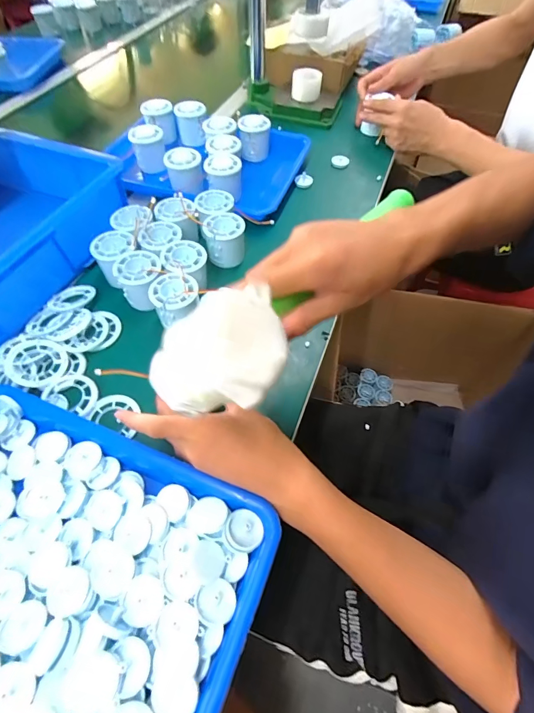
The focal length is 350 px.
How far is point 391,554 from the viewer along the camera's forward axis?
0.30m

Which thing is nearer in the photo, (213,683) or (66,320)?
(213,683)

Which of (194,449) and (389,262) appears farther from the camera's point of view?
(194,449)

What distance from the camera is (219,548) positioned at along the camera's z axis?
11.41 inches

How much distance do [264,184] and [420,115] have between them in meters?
0.29

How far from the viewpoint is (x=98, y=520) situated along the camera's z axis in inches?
11.93

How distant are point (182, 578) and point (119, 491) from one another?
9.4cm

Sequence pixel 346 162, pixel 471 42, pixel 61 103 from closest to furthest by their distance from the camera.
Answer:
pixel 346 162, pixel 471 42, pixel 61 103

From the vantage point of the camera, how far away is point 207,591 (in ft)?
0.89

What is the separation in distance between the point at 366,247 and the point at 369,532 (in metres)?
0.24

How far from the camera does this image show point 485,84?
0.89 meters

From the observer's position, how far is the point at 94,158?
1.574 feet

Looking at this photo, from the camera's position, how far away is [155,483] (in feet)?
1.10

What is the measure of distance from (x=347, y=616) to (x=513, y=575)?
22.1cm

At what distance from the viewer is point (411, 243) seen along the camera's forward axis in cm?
26.2

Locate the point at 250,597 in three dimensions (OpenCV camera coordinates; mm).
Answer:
(-13, 186, 273)

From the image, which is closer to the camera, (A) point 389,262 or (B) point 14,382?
(A) point 389,262

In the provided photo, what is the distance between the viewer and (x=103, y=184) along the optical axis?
1.586 feet

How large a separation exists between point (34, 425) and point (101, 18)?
1.24 metres

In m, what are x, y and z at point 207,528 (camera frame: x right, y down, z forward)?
(-0.050, 0.144, 0.296)

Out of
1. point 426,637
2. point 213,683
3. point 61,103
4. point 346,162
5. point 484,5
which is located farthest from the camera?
point 61,103

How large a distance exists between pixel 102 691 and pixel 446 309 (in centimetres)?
95.3

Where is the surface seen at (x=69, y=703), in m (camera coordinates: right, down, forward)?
(-0.129, 0.226, 0.230)
